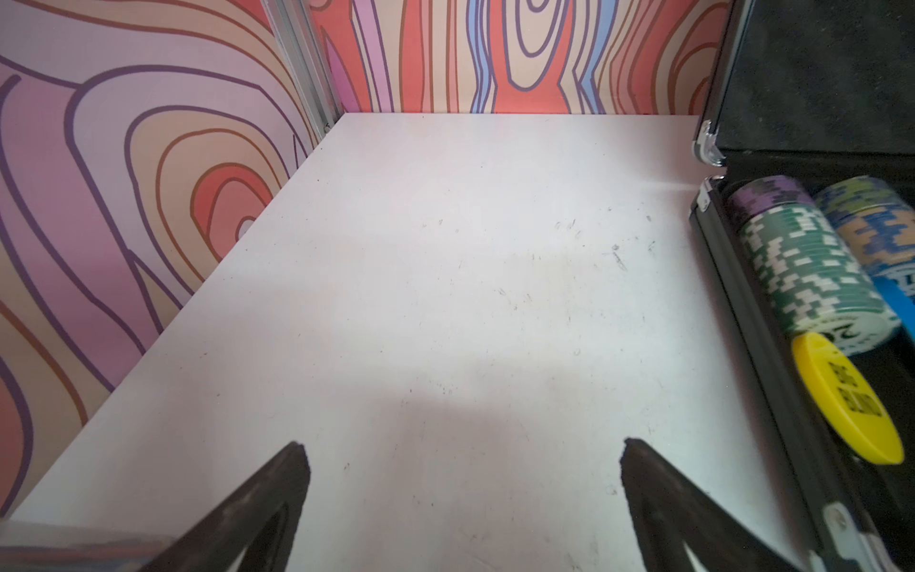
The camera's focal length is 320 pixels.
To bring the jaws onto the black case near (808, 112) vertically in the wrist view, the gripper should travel nine centimetres up.
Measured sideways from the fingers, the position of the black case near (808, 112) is twenty-three centimetres to the right.
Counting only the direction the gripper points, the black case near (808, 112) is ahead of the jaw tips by seventeen centimetres.
